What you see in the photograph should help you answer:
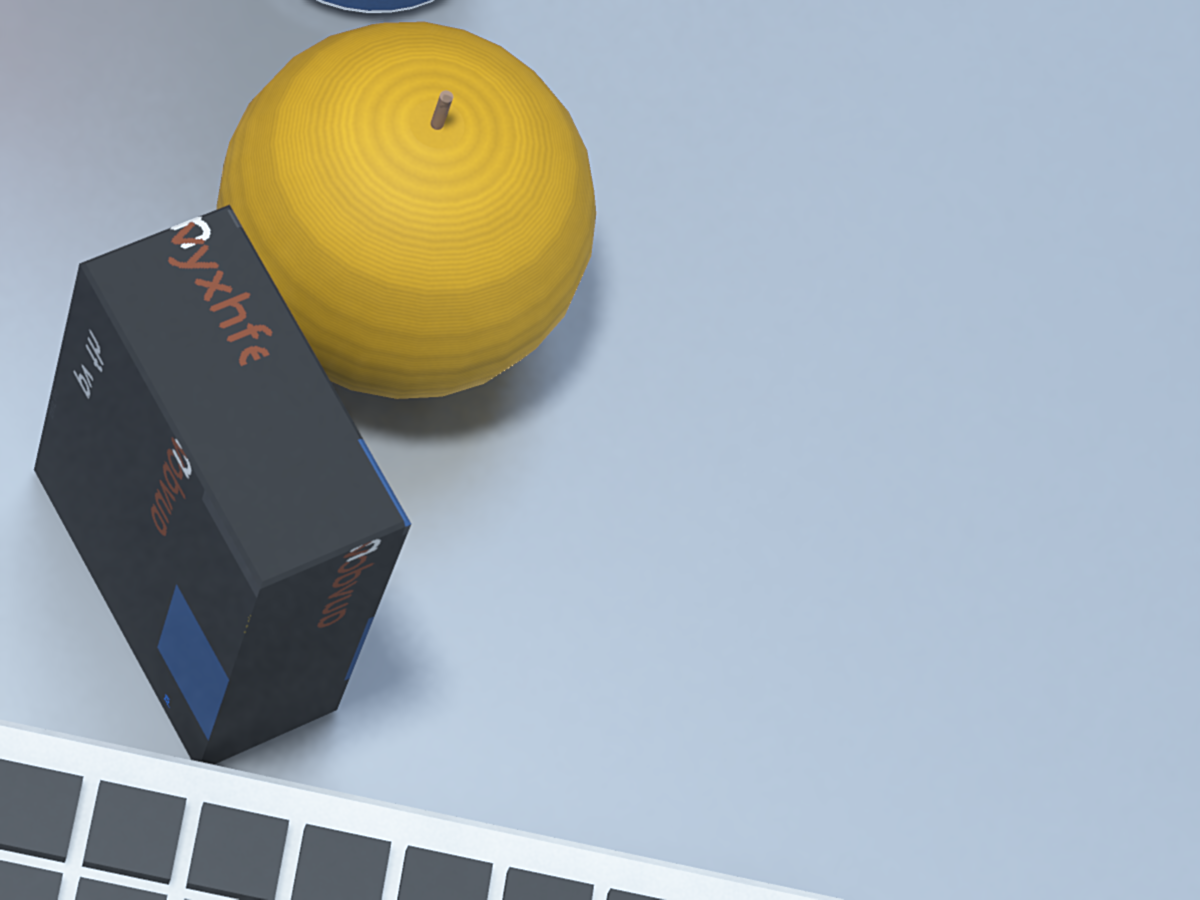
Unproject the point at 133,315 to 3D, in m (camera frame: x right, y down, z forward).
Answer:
(-0.081, -0.023, 0.791)

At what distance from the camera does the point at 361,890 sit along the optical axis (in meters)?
0.827

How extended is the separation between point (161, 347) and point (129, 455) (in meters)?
0.029

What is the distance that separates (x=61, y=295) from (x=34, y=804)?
11.4cm

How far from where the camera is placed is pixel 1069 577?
904 mm

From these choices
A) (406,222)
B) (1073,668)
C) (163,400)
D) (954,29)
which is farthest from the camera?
(954,29)

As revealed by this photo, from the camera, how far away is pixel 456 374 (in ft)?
2.813

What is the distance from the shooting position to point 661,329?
91.0cm

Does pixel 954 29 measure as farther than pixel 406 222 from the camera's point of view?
Yes

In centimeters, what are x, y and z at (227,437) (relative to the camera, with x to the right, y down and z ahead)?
(-6.4, -0.2, 78.5)

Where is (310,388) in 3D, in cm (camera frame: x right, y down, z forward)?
(-5.0, -1.1, 79.2)

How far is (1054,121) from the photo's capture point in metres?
0.951

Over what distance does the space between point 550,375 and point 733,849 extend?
0.103 meters

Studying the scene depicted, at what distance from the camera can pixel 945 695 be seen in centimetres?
88.7

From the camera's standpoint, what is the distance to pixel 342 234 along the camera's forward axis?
2.751 ft

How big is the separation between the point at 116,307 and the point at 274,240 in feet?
0.199

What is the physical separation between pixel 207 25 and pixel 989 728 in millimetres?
210

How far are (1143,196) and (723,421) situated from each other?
0.109m

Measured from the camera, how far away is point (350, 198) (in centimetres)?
83.8

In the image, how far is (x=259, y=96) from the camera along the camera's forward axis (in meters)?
0.861

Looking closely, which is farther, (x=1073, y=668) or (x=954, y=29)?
(x=954, y=29)

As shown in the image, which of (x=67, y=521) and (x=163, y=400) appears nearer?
(x=163, y=400)

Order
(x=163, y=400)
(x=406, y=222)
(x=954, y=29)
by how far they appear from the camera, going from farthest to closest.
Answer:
(x=954, y=29) > (x=406, y=222) > (x=163, y=400)
